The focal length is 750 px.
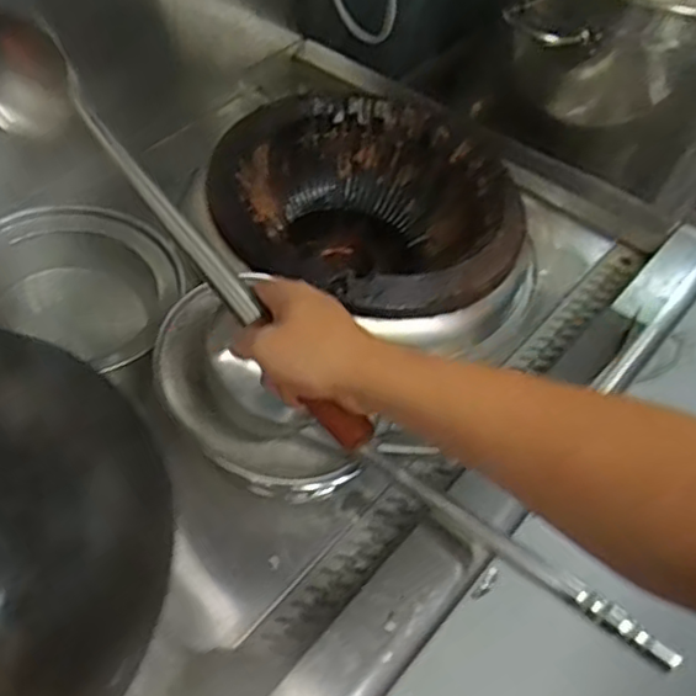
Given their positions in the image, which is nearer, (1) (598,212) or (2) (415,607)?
(2) (415,607)

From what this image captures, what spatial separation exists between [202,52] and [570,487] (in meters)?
1.38

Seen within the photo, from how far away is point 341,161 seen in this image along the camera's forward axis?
4.217 feet

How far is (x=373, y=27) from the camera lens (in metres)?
1.41

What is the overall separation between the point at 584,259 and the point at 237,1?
0.81 m

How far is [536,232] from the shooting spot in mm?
1339

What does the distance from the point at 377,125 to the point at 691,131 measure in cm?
56.5

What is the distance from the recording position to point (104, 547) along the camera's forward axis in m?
0.57

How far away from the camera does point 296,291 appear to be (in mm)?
511

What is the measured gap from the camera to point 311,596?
782mm

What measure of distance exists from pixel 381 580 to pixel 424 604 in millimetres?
49

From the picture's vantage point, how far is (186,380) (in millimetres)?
832

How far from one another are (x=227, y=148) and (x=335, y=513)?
54.5cm

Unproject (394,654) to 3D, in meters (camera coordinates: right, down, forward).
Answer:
(0.045, 0.297, 0.711)

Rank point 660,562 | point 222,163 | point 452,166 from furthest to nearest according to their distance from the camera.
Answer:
point 452,166 → point 222,163 → point 660,562

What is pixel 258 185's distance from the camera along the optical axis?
3.884 feet

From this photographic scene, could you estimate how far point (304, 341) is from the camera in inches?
18.72

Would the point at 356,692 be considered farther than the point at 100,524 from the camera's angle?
Yes

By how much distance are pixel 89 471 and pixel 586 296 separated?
82.2 centimetres

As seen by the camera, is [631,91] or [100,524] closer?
[100,524]

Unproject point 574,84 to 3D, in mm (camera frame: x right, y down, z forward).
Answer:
(371, -440, 1471)

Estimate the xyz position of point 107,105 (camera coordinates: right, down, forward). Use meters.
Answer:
(-0.513, -0.511, 1.594)

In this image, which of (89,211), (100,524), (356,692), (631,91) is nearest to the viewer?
(100,524)
